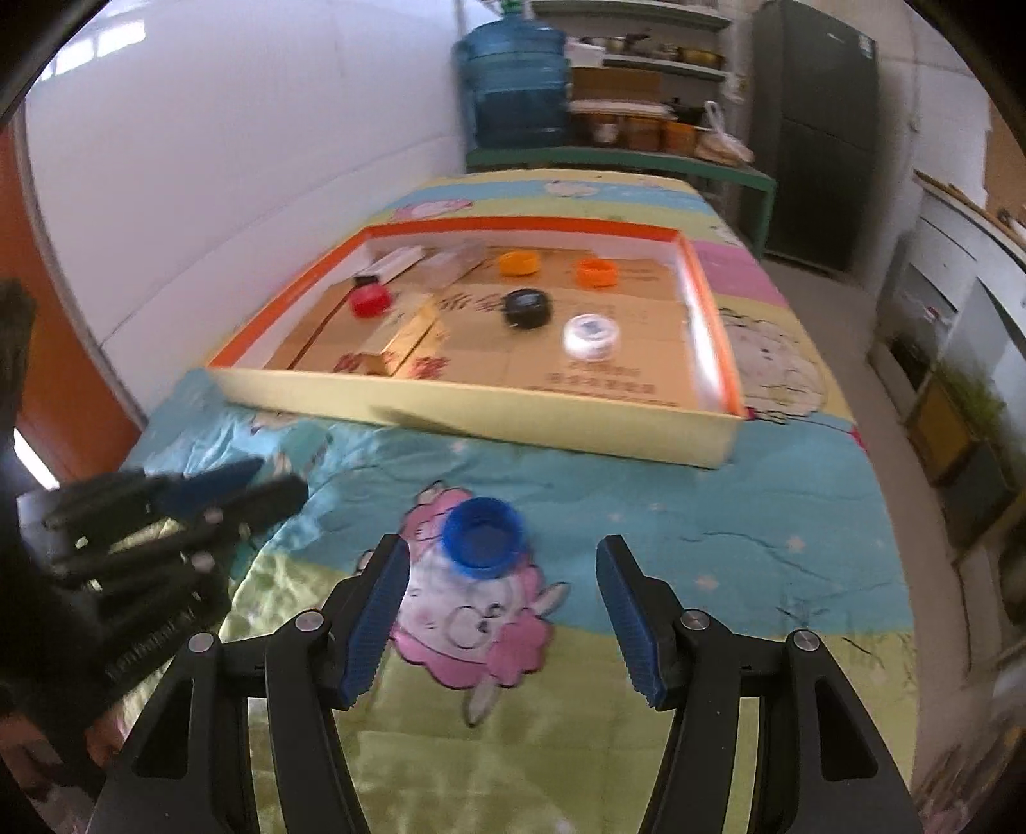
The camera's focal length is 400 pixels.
width (the black cap at pixel column 525, row 308) (centimetres): 2.9
the black cap at pixel column 525, row 308 depth (centimetres): 22.9
width across the blue cap at pixel column 482, row 531 (centimetres): 3.0
which farther the shallow orange-rimmed cardboard tray vs the cartoon-print cloth: shallow orange-rimmed cardboard tray
the blue cap at pixel column 482, row 531 observed depth (centimetres): 14.9
